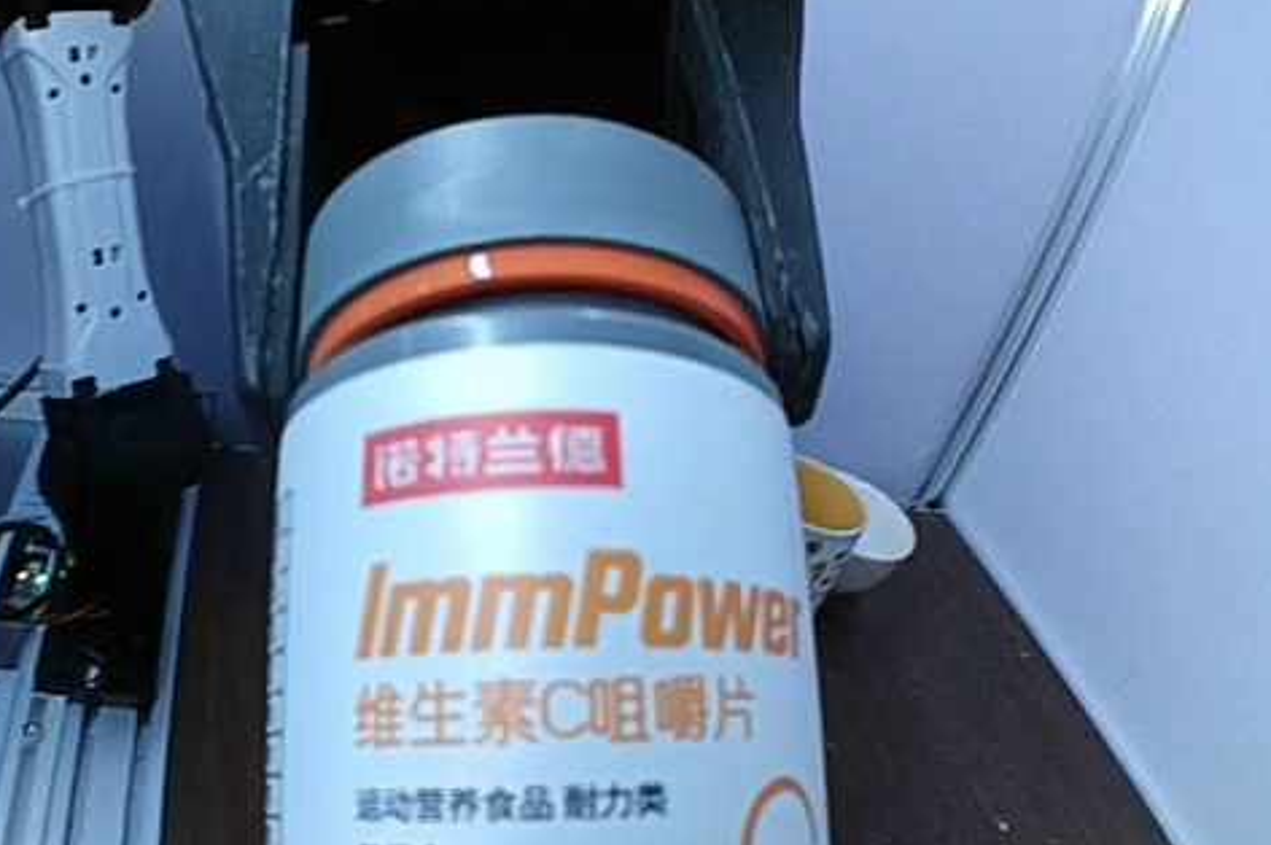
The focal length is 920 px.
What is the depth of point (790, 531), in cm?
7.8
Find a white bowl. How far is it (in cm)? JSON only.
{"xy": [887, 539], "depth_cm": 67.9}
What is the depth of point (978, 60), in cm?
64.9
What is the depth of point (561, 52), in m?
0.137
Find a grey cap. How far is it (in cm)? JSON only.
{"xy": [491, 181], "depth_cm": 7.9}
